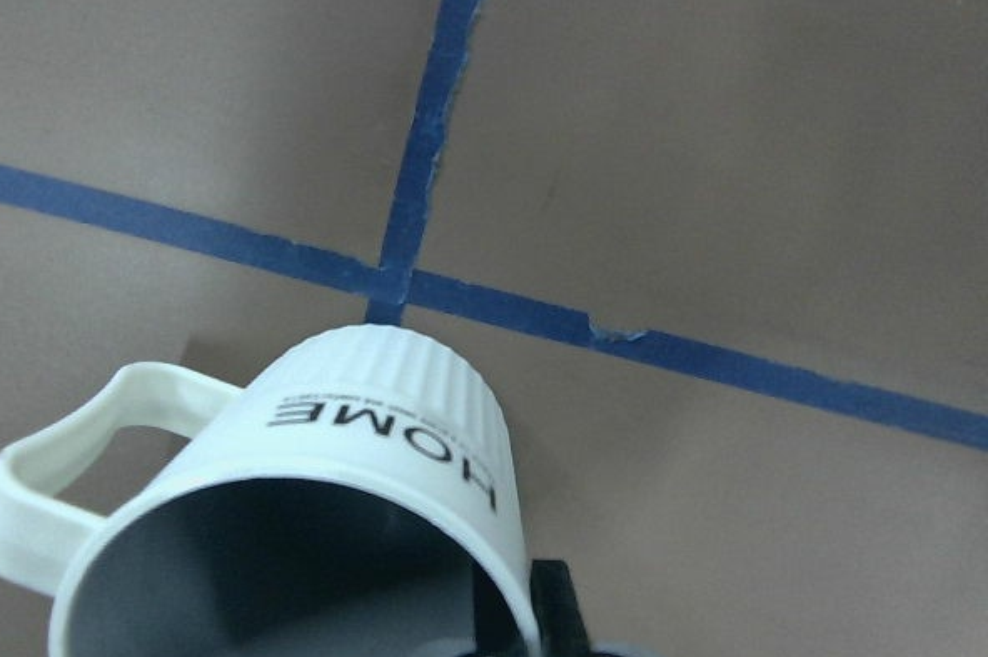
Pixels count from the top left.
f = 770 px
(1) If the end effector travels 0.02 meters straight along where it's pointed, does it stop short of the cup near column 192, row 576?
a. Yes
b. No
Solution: b
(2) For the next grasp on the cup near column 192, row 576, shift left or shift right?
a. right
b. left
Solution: b
